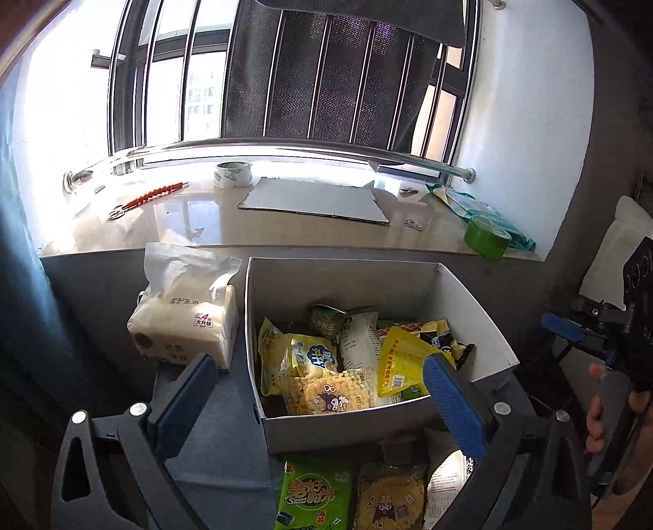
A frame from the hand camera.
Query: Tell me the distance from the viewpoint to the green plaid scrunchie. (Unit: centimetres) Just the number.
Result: Can't see any green plaid scrunchie
Query: Can the camera see the cardboard sheet right now?
Result: Yes
Query: How far apart, point to point, are pixel <428, 308> and pixel <298, 107> (centimetres)? Just the number.
Result: 61.1
Query: Give a pixel on the tissue pack, and its distance along the optical axis in centimetres.
Result: <183, 321>, 25.4 centimetres
